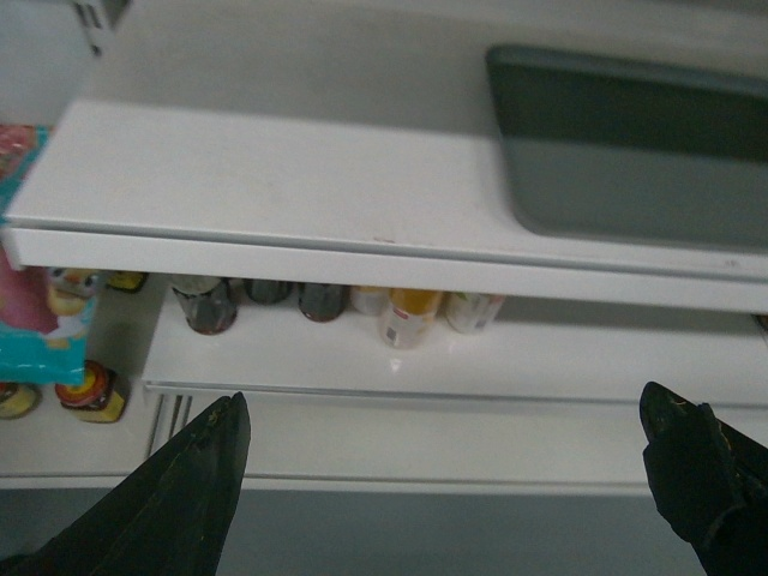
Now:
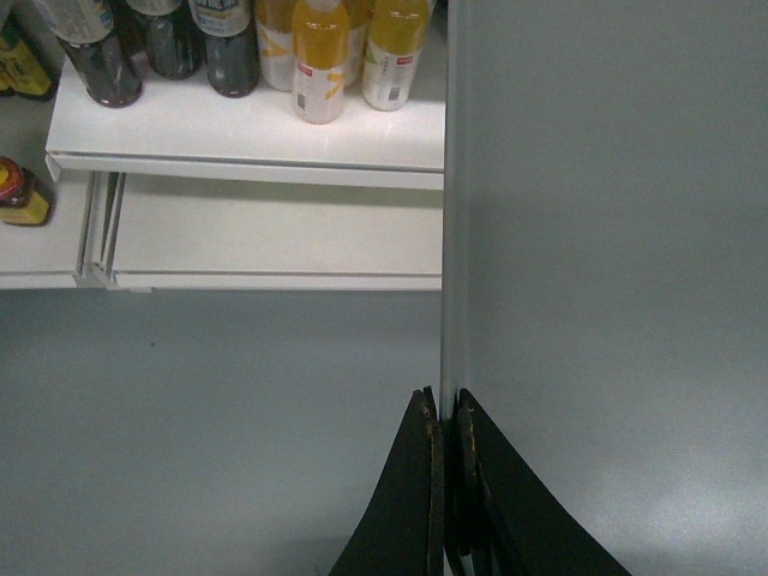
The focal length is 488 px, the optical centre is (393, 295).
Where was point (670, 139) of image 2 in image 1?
out of view
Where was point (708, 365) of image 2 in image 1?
out of view
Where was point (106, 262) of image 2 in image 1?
hidden
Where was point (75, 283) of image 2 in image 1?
hidden
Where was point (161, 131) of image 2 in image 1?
[251, 357]
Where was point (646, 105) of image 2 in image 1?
out of view
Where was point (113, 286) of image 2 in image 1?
hidden
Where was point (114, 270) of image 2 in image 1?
hidden
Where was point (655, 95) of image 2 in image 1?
out of view
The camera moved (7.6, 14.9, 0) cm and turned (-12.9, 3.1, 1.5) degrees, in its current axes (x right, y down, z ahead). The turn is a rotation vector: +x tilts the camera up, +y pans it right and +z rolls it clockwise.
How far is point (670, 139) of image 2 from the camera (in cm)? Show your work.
Same point in image 1: out of view, so can't triangulate
Depth by eye ≈ 13.5 cm
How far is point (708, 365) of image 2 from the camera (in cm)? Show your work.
Same point in image 1: out of view, so can't triangulate
Depth by eye ≈ 11.4 cm
